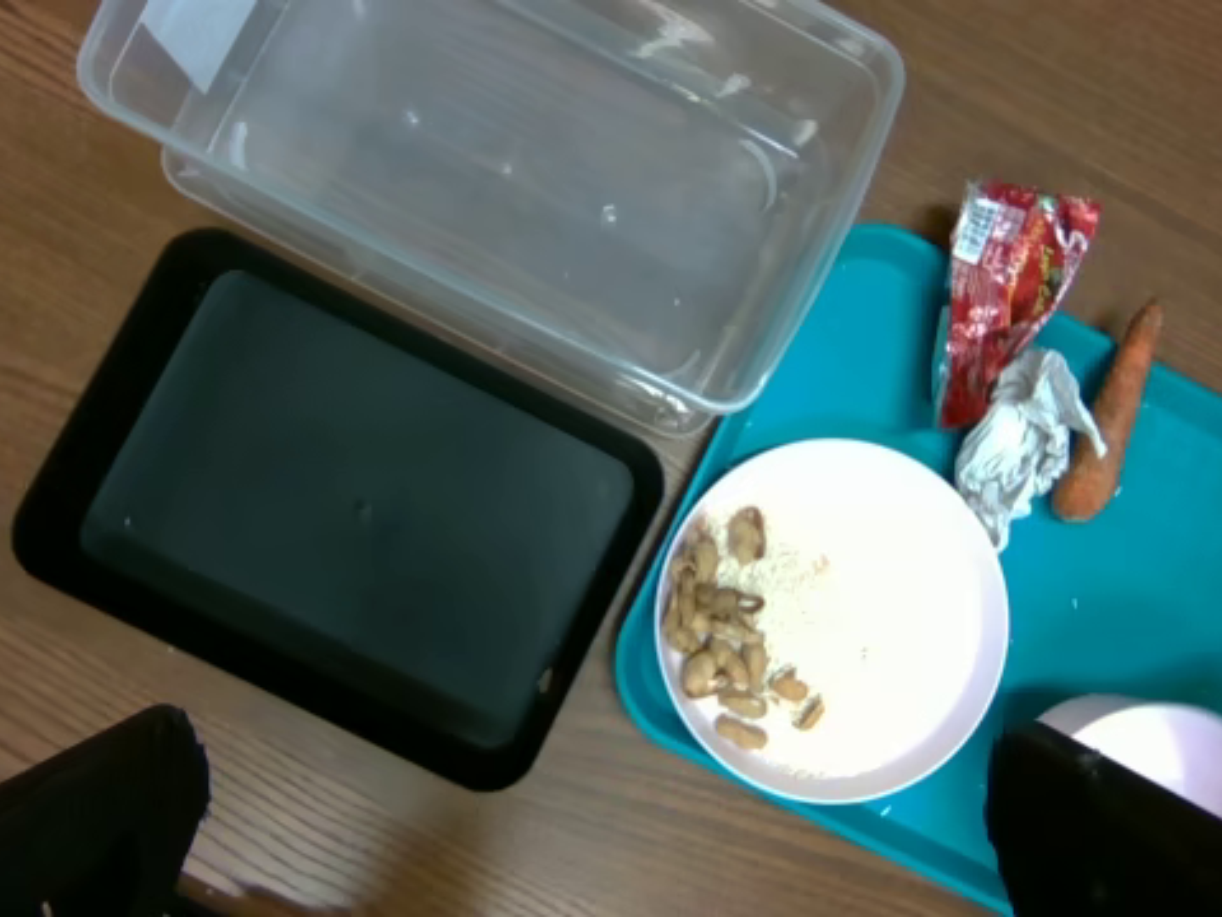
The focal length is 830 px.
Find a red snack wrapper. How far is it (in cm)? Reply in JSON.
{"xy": [1022, 233], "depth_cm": 42.5}
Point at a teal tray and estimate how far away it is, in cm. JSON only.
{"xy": [1169, 597], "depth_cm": 46.0}
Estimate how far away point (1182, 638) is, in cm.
45.9
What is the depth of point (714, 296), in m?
0.448
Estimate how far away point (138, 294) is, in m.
0.429
